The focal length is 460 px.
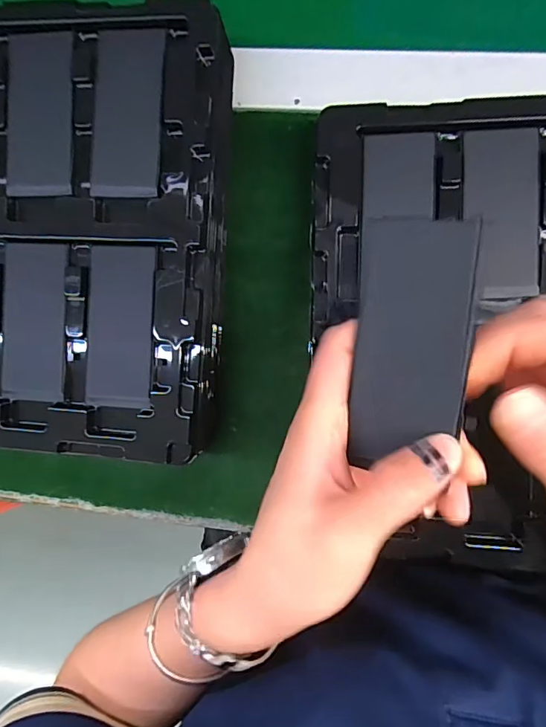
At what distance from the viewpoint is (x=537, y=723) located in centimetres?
17.0

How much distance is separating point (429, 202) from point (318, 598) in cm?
22.6

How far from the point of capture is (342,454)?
7.12 inches

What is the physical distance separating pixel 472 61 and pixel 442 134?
6.7 cm

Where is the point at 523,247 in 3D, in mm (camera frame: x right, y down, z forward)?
(147, -68, 269)

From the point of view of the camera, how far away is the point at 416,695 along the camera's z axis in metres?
0.183

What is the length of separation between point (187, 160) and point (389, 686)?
0.282 meters

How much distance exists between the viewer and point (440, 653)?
200 mm

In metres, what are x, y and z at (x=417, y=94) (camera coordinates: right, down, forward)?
(0.092, -0.172, 0.293)

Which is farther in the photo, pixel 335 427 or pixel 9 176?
pixel 9 176

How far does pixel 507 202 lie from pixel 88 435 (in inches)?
11.39

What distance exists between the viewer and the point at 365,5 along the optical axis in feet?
1.079

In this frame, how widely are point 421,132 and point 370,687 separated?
292 millimetres

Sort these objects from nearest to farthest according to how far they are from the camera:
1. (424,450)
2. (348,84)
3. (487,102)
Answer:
(424,450) → (487,102) → (348,84)

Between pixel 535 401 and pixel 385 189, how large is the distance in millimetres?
174

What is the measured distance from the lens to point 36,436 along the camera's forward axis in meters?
0.289

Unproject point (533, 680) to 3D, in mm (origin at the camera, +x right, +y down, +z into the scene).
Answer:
(105, 127, 184)

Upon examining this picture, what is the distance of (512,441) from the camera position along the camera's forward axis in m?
0.162

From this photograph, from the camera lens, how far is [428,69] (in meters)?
0.298

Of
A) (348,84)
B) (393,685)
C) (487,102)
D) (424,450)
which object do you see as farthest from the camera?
(348,84)

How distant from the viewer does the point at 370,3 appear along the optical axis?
0.327 m

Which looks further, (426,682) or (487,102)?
(487,102)
